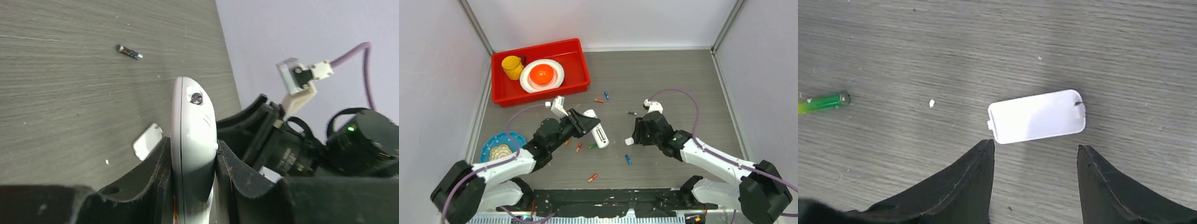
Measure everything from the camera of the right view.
<question>How far does the arm still need to advance before the fingertips are even with the green battery at 823,103?
[A] 30.9 centimetres [B] 7.0 centimetres [C] 14.7 centimetres [D] 3.3 centimetres</question>
<answer>[B] 7.0 centimetres</answer>
<question>Is the green battery at 823,103 on the gripper's right or left side?
[A] left [B] right</question>
<answer>[A] left</answer>
